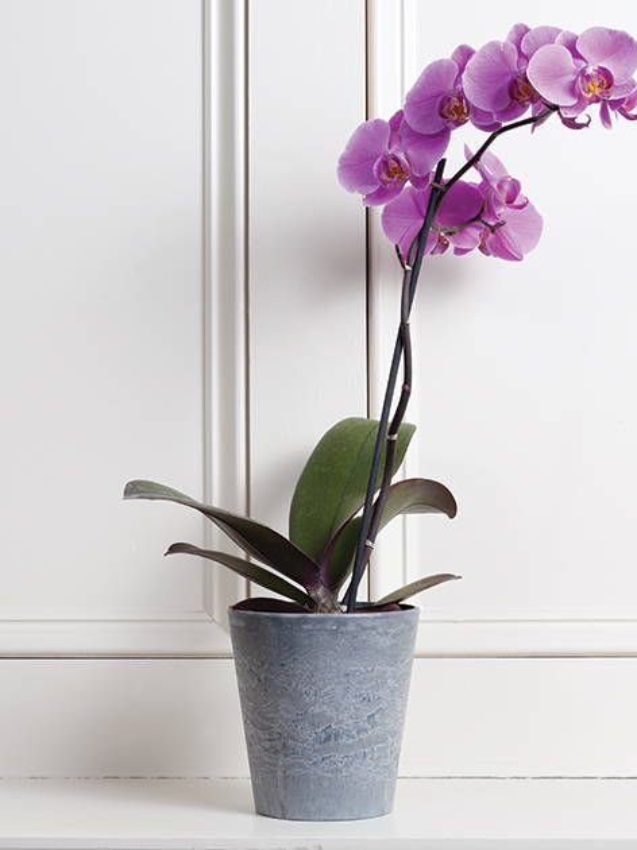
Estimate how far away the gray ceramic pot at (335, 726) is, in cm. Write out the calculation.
Endpoints: (323, 614), (323, 821)
Physical size ≈ 15.9 cm
Apparent size = 821 - 614 = 207 px
Focal length ≈ 2850 px
Distance from the camera = focal length · physical size / apparent size = 2850 · 15.9 / 207 = 218.9 cm
